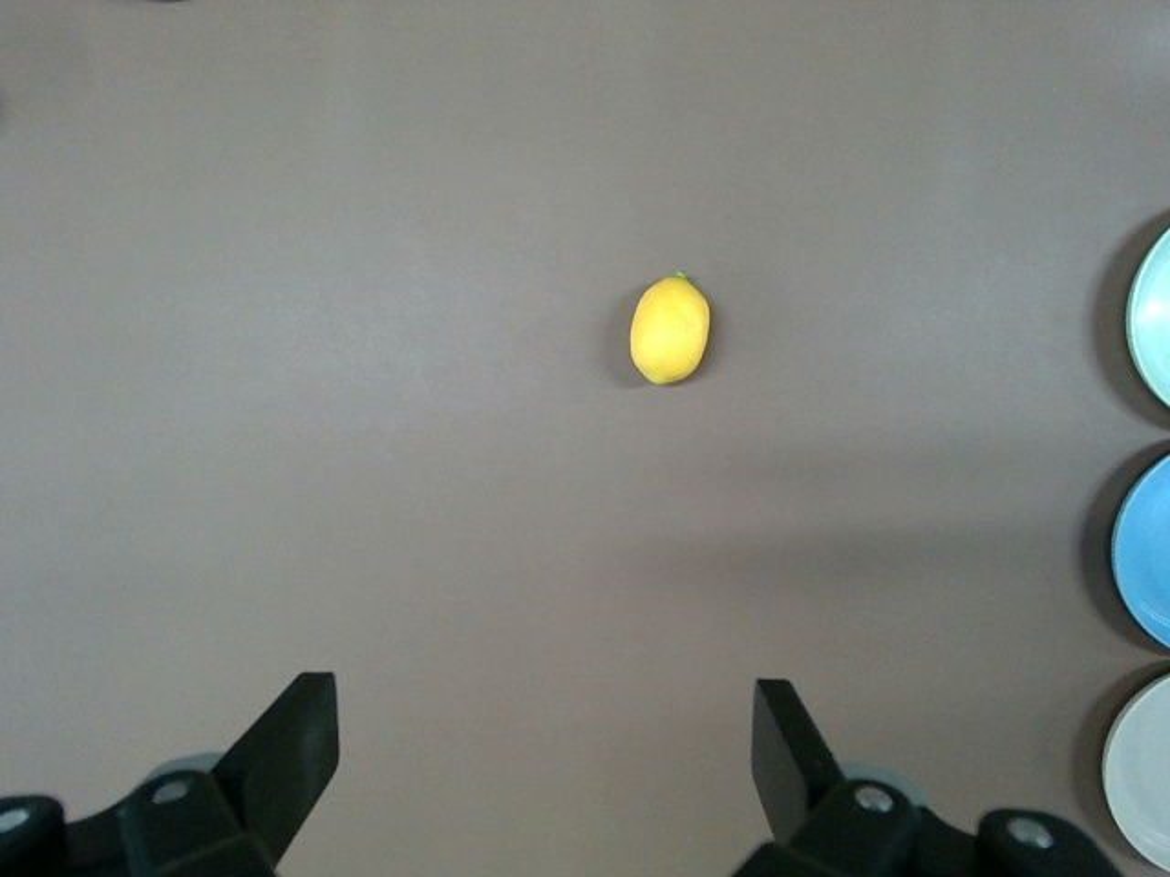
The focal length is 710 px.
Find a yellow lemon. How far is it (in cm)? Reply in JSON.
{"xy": [671, 318], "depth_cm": 56.2}
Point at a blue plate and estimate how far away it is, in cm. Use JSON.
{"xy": [1143, 519], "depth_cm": 60.1}
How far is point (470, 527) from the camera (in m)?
0.634
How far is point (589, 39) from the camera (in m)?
0.595
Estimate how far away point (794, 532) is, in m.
0.627
